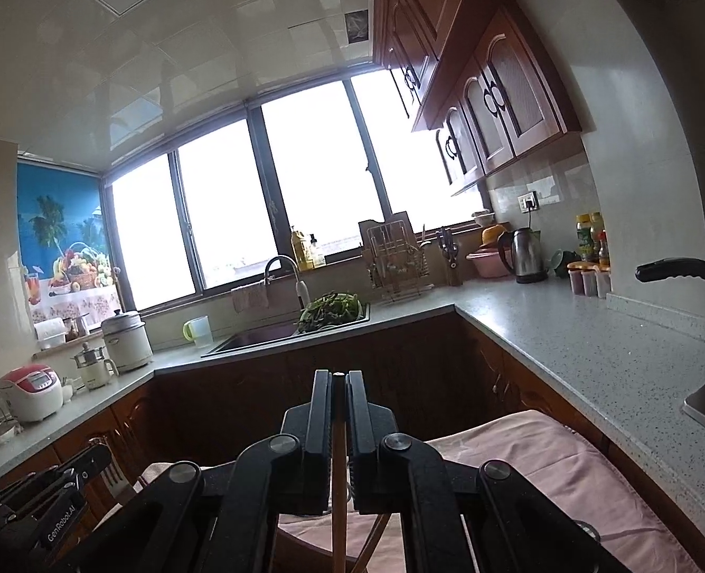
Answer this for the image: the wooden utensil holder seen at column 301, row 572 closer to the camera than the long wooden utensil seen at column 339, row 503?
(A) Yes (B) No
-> (B) No
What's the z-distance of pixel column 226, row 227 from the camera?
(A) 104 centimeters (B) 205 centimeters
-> (B) 205 centimeters
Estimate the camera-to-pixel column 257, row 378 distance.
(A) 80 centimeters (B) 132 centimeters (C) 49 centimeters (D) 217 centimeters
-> (B) 132 centimeters
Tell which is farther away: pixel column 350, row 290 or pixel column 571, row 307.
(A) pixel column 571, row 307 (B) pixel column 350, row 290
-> (B) pixel column 350, row 290
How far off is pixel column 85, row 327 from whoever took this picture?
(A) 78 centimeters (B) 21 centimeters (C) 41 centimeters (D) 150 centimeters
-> (D) 150 centimeters
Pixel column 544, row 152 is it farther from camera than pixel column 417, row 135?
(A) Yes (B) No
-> (B) No
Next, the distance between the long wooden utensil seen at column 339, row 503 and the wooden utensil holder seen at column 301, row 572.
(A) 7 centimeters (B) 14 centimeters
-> (B) 14 centimeters
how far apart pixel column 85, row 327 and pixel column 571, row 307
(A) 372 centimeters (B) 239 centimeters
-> (B) 239 centimeters
